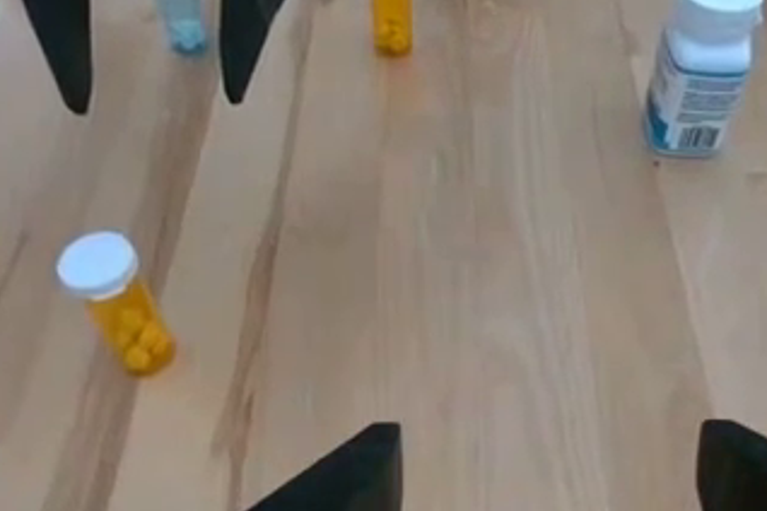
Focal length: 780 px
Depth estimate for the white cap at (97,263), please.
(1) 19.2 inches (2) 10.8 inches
2
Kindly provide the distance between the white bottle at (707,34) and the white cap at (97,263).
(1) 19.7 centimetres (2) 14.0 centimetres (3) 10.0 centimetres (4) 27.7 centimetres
4
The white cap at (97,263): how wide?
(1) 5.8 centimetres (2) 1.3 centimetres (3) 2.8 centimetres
3
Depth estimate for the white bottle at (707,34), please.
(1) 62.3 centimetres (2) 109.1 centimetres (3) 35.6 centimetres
3
